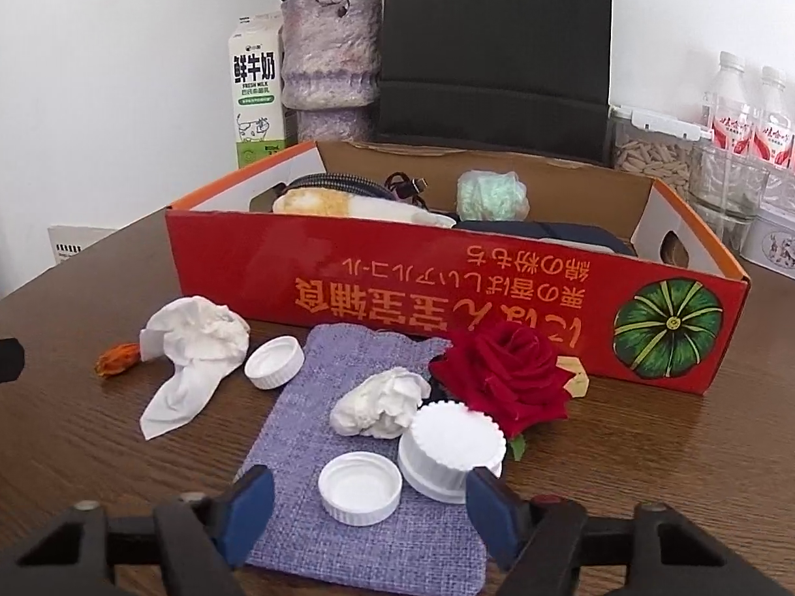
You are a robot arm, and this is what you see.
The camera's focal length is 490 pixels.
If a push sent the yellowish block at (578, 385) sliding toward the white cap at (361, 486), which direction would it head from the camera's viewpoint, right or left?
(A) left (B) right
(A) left
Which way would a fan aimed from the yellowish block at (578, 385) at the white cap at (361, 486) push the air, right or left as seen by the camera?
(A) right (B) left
(B) left
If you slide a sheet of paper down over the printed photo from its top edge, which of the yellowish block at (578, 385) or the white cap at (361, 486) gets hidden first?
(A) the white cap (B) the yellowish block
(B) the yellowish block
